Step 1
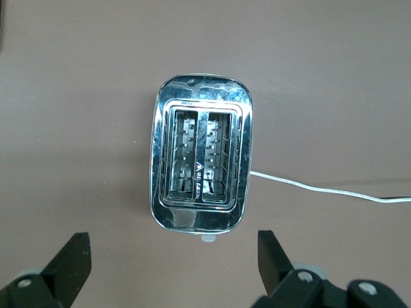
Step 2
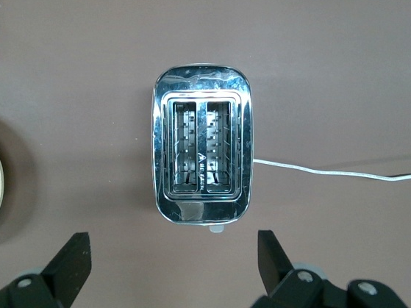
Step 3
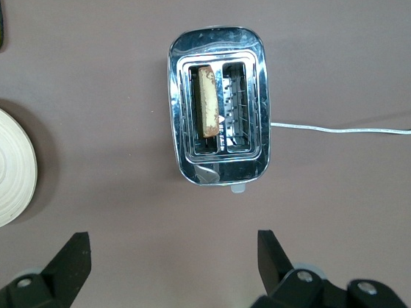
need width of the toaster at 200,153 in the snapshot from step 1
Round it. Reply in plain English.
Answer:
Something like 6 inches.
